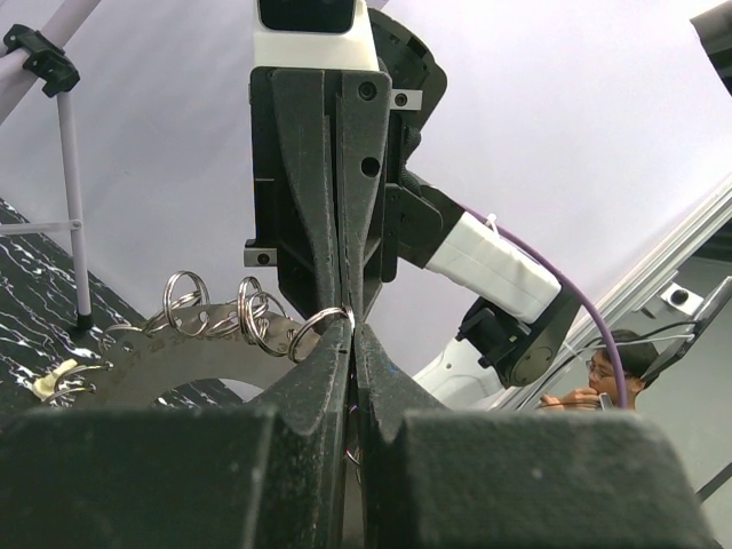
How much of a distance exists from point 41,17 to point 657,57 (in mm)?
958

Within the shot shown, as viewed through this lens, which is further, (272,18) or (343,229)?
(272,18)

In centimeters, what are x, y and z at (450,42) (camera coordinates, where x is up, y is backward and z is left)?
(37.0, -70.0, -14.5)

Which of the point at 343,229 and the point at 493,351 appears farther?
the point at 493,351

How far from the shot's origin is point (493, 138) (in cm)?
73.1

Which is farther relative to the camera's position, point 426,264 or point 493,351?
point 493,351

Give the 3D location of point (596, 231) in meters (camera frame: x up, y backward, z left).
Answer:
(0.080, -0.768, -0.413)

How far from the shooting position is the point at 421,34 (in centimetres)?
69.6

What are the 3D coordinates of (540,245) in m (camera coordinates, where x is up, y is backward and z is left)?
(0.057, -0.770, -0.315)

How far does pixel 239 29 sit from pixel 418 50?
516mm

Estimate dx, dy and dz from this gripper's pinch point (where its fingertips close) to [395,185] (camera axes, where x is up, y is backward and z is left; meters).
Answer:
(0.064, -0.072, -0.020)

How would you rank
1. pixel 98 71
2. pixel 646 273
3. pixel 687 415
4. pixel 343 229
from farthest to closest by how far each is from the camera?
pixel 687 415
pixel 646 273
pixel 98 71
pixel 343 229

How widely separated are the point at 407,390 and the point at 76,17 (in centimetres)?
48.3

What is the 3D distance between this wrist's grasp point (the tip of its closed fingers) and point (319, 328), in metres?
0.013

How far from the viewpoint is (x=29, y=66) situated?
1.257ft

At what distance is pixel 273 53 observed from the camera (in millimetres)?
195

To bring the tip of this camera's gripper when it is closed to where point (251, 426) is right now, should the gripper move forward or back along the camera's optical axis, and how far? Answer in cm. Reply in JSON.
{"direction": "back", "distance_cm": 11.6}

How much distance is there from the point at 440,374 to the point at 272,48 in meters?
0.397

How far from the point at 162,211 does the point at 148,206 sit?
25mm

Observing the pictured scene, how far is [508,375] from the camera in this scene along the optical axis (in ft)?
1.561

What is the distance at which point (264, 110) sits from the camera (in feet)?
0.645

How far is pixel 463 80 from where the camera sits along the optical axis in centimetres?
71.2

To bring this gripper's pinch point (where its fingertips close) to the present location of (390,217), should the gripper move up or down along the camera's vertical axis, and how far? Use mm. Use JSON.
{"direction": "up", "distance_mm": 48}

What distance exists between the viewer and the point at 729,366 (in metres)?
2.768

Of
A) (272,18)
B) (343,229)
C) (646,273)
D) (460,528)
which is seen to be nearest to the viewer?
(460,528)

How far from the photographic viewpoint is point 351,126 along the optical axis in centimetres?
18.6

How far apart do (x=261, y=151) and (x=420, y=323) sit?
0.617m
